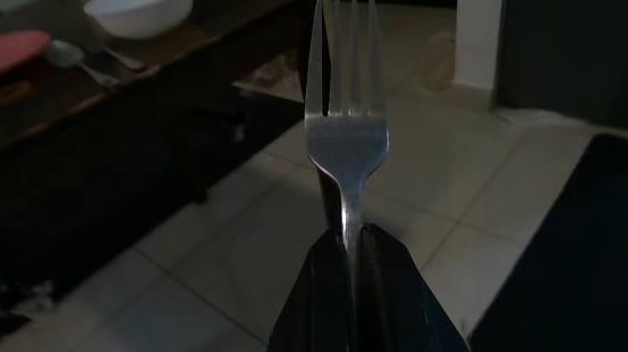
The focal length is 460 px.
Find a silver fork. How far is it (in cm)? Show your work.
Location: (347, 138)
Edges: (311, 158), (387, 151)
Size in the image = √((387 − 311)² + (158 − 151)²) = 76 px
Physical size ≈ 2.0 cm
Depth = focal length × physical size ÷ size in the image = 460 × 2.0 ÷ 76 = 12.1 cm
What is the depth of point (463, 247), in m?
1.04
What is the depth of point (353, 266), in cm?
9.0
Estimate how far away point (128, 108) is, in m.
0.47
